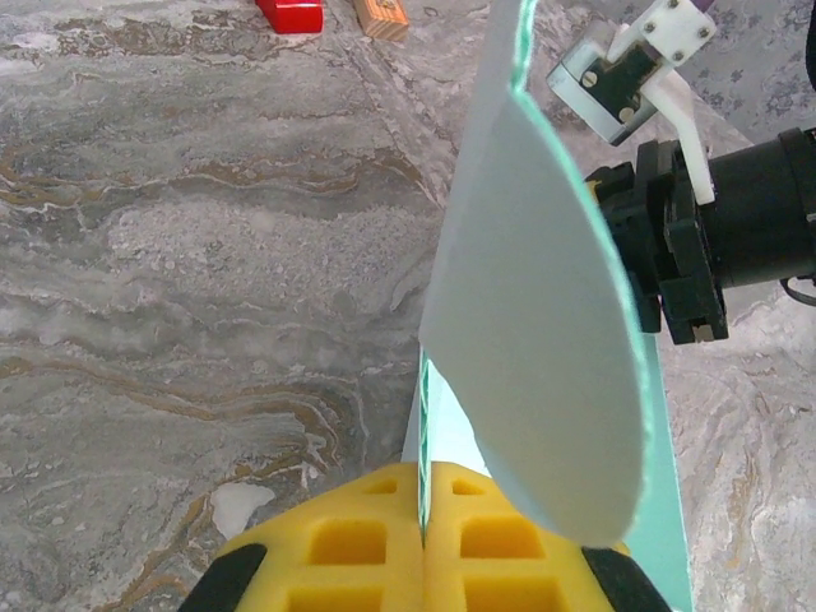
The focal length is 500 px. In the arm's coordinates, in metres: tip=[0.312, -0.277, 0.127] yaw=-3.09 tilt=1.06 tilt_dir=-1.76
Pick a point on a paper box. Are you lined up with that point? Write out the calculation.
Paper box: pixel (536, 319)
Spot straight below the gripper: (421, 495)
Error right in the picture ≈ -0.010 m, ignoring height (the point only appears right of the landing spot because of the viewpoint)
Error up in the picture ≈ 0.006 m
Picture right, in the arm's axes = (cos(yaw), sin(yaw)) = (cos(-3.09), sin(-3.09)) = (-0.999, -0.052)
Picture up, in the arm's axes = (-sin(yaw), cos(yaw)) = (0.052, -0.999)
Move = error right * picture right + error up * picture up = -0.010 * (-0.999, -0.052) + 0.006 * (0.052, -0.999) = (0.010, -0.005) m
Target = tip + move = (0.312, -0.277) + (0.010, -0.005) = (0.322, -0.282) m
Distance to move = sqrt(0.010^2 + (-0.005)^2) = 0.011 m
Lined up (within 0.02 m)? 0.011 < 0.02, so yes
